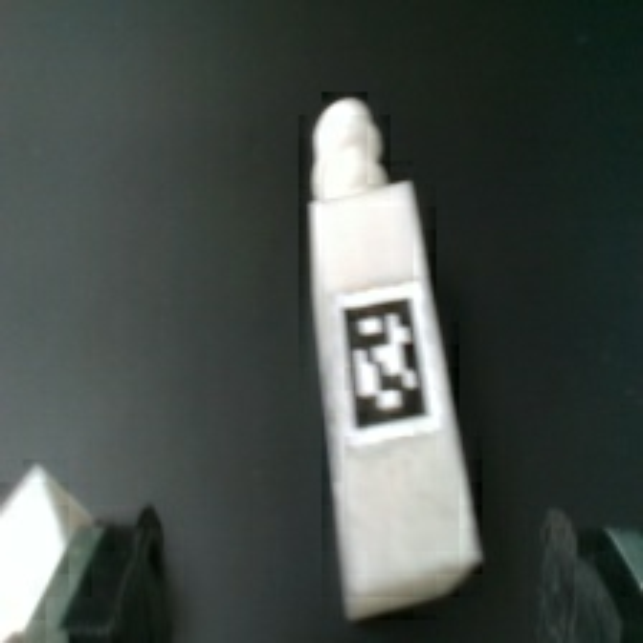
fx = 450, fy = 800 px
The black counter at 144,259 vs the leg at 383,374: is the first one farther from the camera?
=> Yes
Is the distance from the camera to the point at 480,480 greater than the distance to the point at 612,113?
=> No
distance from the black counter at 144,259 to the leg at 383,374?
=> 9.6cm
